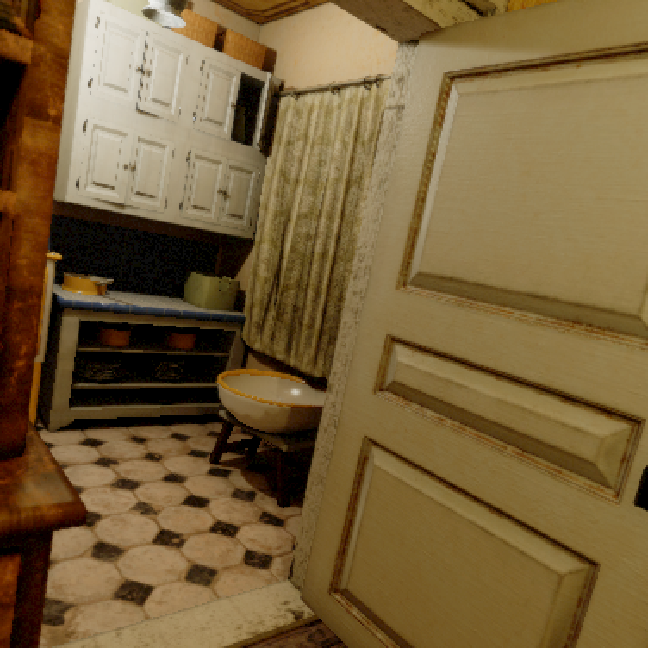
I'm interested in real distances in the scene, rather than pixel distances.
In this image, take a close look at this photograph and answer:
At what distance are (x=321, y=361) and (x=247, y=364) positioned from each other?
3.11 ft

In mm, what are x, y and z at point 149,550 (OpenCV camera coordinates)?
(-741, 962, 2283)

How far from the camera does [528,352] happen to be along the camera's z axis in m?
1.48

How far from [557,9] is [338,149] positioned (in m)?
1.89

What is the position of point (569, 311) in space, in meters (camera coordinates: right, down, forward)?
(0.63, -0.03, 1.42)

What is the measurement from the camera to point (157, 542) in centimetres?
236

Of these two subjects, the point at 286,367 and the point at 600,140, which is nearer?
the point at 600,140

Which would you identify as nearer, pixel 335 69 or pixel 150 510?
pixel 150 510

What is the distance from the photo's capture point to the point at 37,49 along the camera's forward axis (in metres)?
0.75

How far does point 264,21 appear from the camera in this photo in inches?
164

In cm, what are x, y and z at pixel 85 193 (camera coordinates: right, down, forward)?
(-140, -75, 325)

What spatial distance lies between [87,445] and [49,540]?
2658 millimetres

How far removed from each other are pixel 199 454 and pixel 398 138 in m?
2.31

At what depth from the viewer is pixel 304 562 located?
216cm

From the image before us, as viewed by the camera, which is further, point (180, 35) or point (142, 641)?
point (180, 35)

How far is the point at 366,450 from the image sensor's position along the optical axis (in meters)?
1.93

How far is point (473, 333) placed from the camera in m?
1.62

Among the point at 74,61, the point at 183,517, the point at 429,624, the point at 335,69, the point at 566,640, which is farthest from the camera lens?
the point at 335,69

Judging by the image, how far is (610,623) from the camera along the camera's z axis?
1270mm

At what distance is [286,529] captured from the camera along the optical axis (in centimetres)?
269

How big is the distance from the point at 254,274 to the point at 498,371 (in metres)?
2.57

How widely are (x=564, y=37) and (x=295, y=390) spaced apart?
7.99 ft

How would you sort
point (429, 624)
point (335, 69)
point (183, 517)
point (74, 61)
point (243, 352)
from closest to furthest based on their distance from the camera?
point (429, 624) < point (183, 517) < point (74, 61) < point (335, 69) < point (243, 352)
